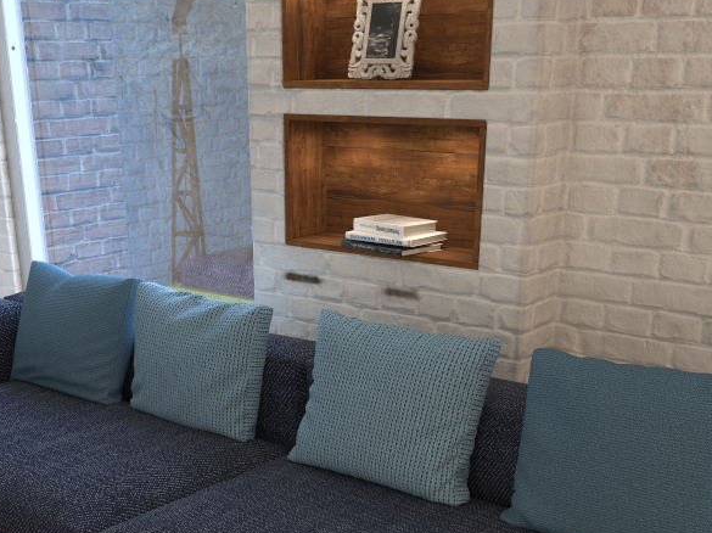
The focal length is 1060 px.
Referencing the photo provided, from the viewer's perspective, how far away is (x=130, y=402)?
3.27 m

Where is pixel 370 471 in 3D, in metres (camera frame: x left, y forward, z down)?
(-0.04, 2.60, 0.50)

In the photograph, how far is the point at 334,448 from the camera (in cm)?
267

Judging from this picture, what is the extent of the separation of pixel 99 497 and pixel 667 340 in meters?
1.50

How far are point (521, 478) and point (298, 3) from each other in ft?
5.11

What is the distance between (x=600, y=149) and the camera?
2858 mm

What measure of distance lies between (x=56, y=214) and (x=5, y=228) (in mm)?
255

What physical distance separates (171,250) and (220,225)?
0.29 meters

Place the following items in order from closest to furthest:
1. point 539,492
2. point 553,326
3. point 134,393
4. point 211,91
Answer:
point 539,492
point 553,326
point 134,393
point 211,91

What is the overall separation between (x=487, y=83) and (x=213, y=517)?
1.27m

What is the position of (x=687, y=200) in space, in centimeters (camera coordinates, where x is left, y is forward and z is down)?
(-80, 273, -15)

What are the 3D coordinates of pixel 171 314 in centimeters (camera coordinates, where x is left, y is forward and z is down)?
(54, 317, 14)

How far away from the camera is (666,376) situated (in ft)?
7.39

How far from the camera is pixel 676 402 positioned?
2.20 m

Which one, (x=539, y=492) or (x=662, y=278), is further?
(x=662, y=278)

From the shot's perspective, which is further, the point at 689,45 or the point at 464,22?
the point at 464,22

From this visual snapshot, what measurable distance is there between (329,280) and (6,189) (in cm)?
190

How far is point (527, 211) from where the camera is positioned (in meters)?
2.81

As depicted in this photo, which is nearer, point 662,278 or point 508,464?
point 508,464

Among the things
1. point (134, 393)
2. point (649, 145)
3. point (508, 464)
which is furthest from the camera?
point (134, 393)

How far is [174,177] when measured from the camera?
3.99 m

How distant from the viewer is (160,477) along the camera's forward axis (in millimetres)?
2716

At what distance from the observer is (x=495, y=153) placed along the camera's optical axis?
284 centimetres
